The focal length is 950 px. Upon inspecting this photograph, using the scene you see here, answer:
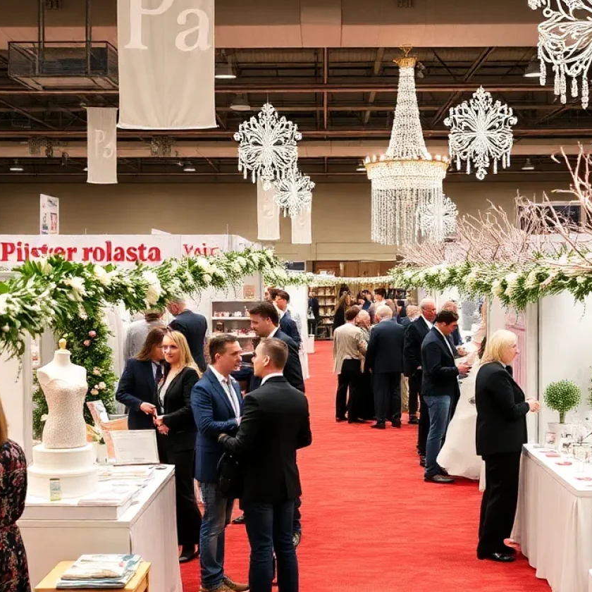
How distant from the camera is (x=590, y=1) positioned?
5914 mm

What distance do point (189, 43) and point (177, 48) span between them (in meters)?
0.08

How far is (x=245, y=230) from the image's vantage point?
28.2m

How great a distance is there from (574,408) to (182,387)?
8.66 ft

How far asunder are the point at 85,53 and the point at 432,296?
330 inches

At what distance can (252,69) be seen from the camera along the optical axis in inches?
683

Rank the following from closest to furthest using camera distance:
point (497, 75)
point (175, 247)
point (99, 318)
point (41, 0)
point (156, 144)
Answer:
point (99, 318), point (41, 0), point (175, 247), point (497, 75), point (156, 144)

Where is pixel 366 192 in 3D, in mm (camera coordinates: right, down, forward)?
(2106, -3122, 28468)

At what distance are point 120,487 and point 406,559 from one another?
2.32m

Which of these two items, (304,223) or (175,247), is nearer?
(175,247)

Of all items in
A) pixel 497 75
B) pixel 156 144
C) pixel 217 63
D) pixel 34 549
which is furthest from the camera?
pixel 156 144

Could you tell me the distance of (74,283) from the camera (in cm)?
461

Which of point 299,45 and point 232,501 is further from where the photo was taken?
point 299,45

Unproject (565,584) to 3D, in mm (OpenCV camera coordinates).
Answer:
(1454, 1557, 5084)

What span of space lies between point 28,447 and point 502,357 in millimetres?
2905

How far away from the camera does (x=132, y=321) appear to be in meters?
9.50

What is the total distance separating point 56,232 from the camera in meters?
16.3

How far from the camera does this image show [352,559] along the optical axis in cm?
628

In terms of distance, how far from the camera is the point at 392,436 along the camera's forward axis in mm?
11604

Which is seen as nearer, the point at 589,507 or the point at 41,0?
the point at 589,507

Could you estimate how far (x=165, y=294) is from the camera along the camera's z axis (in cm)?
677

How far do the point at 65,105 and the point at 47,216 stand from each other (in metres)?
4.61

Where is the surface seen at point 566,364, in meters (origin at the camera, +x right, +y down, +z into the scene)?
(1.92, 0.49, 6.71)
